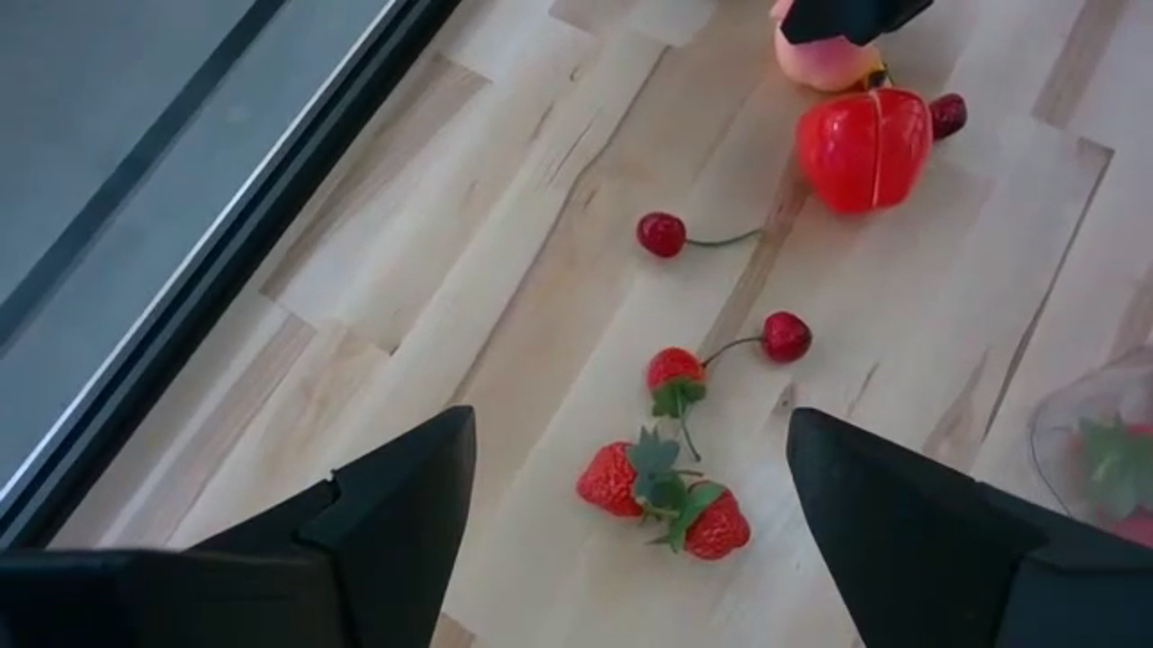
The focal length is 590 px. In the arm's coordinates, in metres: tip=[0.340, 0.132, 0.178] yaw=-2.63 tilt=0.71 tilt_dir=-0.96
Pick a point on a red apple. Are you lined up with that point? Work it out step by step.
Red apple: at (867, 146)
Spot straight below the gripper: (634, 494)
Gap right in the image: about 0.108 m
Gap up in the image: about 0.148 m
Image right, in the arm's axes = (cos(yaw), sin(yaw)) = (cos(-2.63), sin(-2.63)) = (-0.872, -0.490)
Image up, in the arm's axes = (-sin(yaw), cos(yaw)) = (0.490, -0.872)
Move = gap right * image right + gap up * image up = 0.108 * (-0.872, -0.490) + 0.148 * (0.490, -0.872) = (-0.022, -0.182) m
Target = tip + move = (0.340, 0.132) + (-0.022, -0.182) = (0.318, -0.050) m
Distance to move = sqrt((-0.022)^2 + (-0.182)^2) = 0.183 m
Lined up (within 0.02 m)? 0.183 >= 0.02, so no
